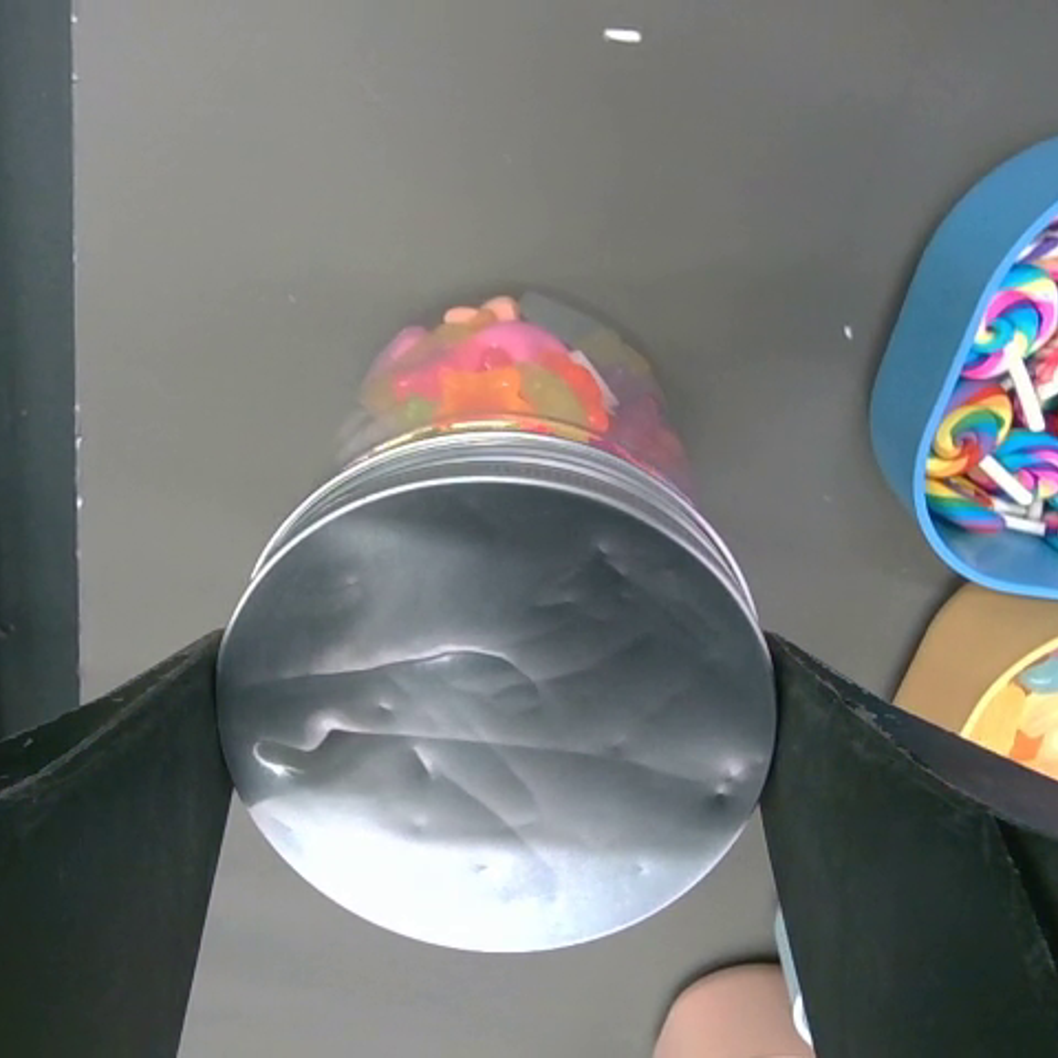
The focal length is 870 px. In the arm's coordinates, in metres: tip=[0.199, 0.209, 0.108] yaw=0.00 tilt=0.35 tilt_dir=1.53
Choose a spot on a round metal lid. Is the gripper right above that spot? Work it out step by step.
Round metal lid: at (499, 699)
Spot straight below the gripper: (498, 653)
Gap right in the picture: about 0.001 m
Gap up in the picture: about 0.012 m, after correcting for the viewing angle (in raw pixels, the point is below the landing spot)
Picture right, in the arm's axes = (cos(yaw), sin(yaw)) = (cos(0.00), sin(0.00)) = (1.000, 0.000)
Picture up, in the arm's axes = (-sin(yaw), cos(yaw)) = (0.000, 1.000)
Move = gap right * picture right + gap up * picture up = 0.001 * (1.000, 0.000) + 0.012 * (0.000, 1.000) = (0.001, 0.012) m
Goal = tip + move = (0.199, 0.209) + (0.001, 0.012) = (0.200, 0.221) m
Distance to move = sqrt(0.001^2 + 0.012^2) = 0.012 m
Lined up (within 0.02 m)? 0.012 < 0.02, so yes
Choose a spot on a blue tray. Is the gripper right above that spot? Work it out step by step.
Blue tray: at (1032, 188)
Spot straight below the gripper: (498, 653)
Gap right in the picture: about 0.109 m
Gap up in the picture: about 0.067 m
Picture right, in the arm's axes = (cos(yaw), sin(yaw)) = (cos(0.00), sin(0.00)) = (1.000, 0.000)
Picture up, in the arm's axes = (-sin(yaw), cos(yaw)) = (0.000, 1.000)
Move = gap right * picture right + gap up * picture up = 0.109 * (1.000, 0.000) + 0.067 * (0.000, 1.000) = (0.109, 0.067) m
Goal = tip + move = (0.199, 0.209) + (0.109, 0.067) = (0.308, 0.276) m
Distance to move = sqrt(0.109^2 + 0.067^2) = 0.128 m
Lined up (within 0.02 m)? 0.128 >= 0.02, so no
